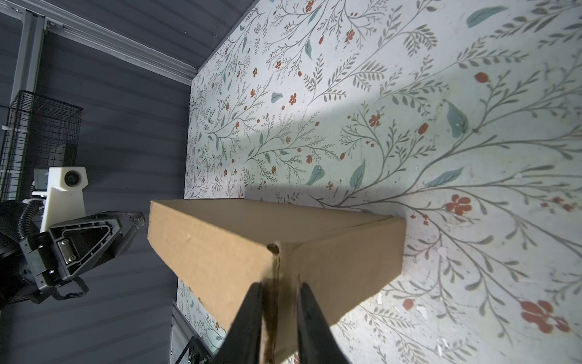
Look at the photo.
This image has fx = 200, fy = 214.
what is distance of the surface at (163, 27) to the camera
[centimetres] It's 56.6cm away.
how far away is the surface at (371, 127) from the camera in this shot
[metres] The camera is 0.227m from the surface at (371, 127).
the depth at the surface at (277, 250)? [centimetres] Close to 9.1cm.
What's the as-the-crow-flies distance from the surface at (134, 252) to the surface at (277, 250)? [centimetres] roughly 70.9cm
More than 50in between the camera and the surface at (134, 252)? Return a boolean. False
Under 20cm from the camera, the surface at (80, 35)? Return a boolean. False
